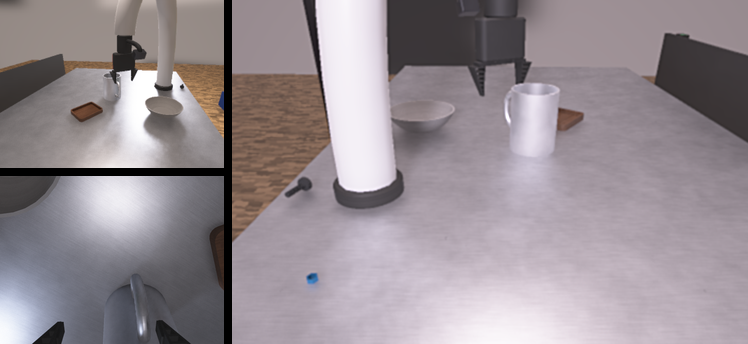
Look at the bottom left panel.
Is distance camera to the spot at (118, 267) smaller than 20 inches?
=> yes
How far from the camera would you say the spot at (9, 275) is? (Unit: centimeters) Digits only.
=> 22.8
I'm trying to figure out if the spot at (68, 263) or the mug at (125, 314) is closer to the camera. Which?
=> mug at (125, 314)
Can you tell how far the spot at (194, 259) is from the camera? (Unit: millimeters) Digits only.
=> 220
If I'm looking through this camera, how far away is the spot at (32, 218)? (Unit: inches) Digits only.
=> 7.9
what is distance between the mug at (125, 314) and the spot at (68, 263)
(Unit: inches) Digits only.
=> 3.3
